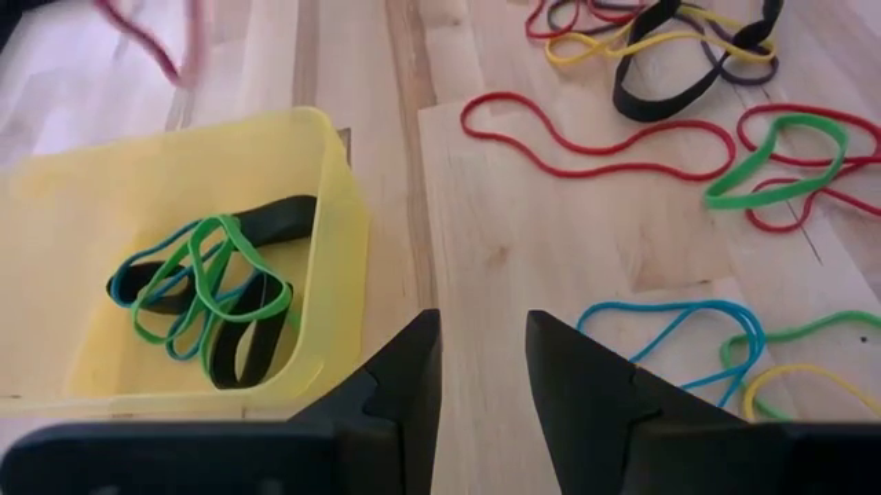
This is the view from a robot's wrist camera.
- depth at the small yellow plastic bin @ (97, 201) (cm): 25
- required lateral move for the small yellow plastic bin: left
